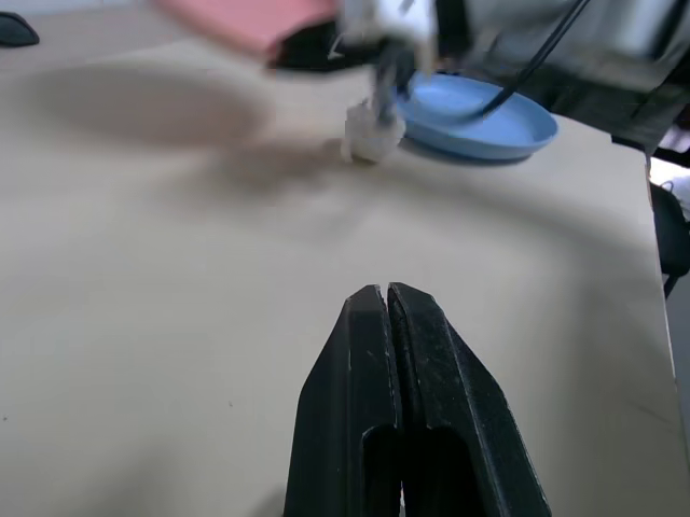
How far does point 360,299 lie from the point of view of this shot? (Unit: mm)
about 83 millimeters

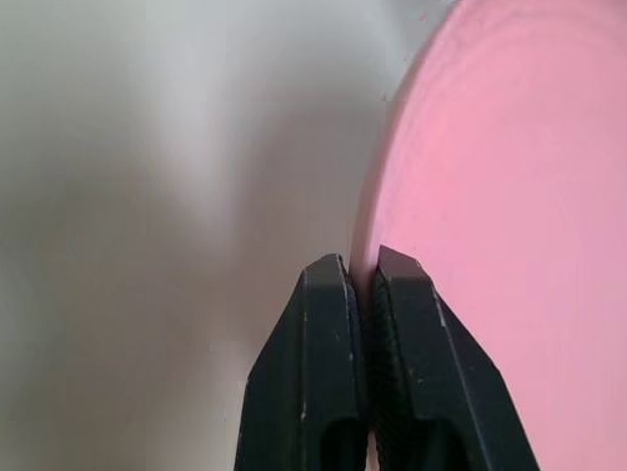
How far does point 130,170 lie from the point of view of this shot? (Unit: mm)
about 152 millimeters

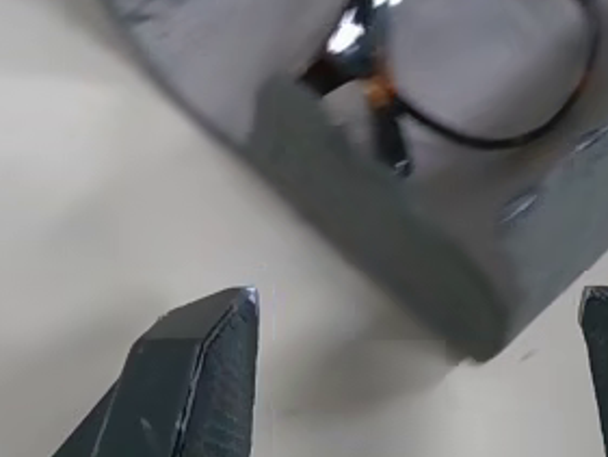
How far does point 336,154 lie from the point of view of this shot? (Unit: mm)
about 130 millimeters

